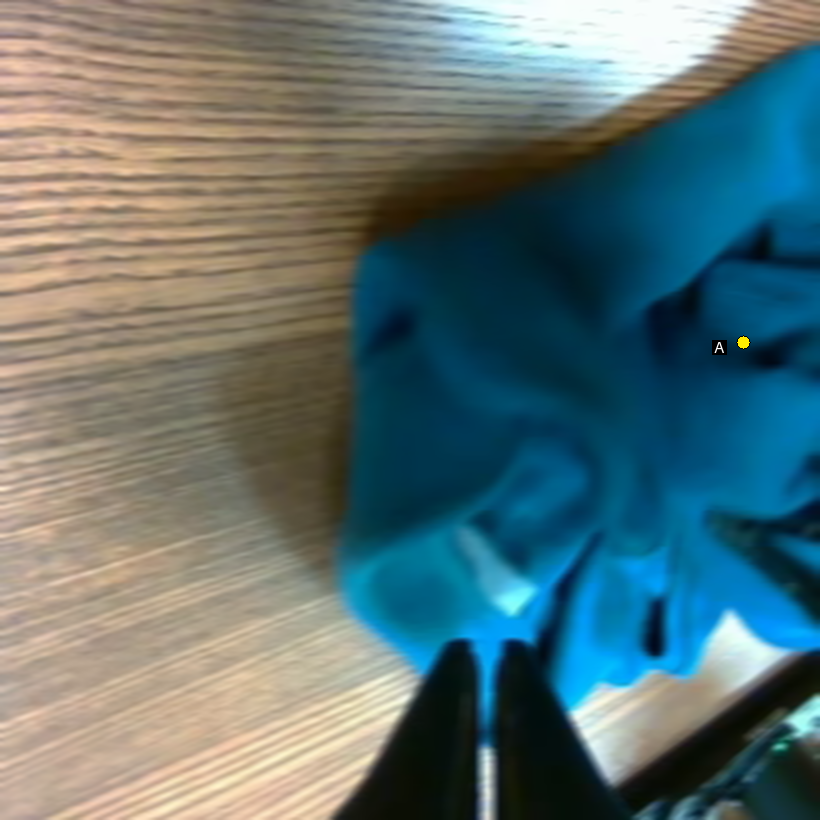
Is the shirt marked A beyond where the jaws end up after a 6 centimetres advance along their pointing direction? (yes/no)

Yes.

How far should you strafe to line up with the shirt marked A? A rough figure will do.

Right: 7 centimetres.

